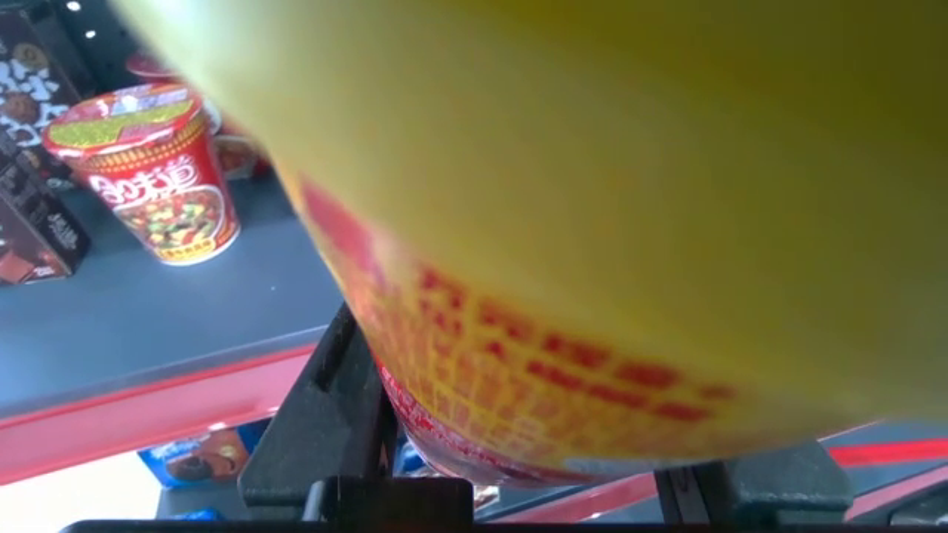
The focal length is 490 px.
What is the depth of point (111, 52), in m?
0.411
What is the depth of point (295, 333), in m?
0.305
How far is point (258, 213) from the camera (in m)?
0.397
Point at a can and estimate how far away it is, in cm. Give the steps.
Pixel: (134, 141)
Edge pixels: (112, 211), (207, 117)
Size in the image = √((207 − 112)² + (211 − 117)²) = 134 px
Real size ≈ 8.5 cm
Distance from the camera = focal length × real size ÷ size in the image = 490 × 8.5 ÷ 134 = 31.1 cm
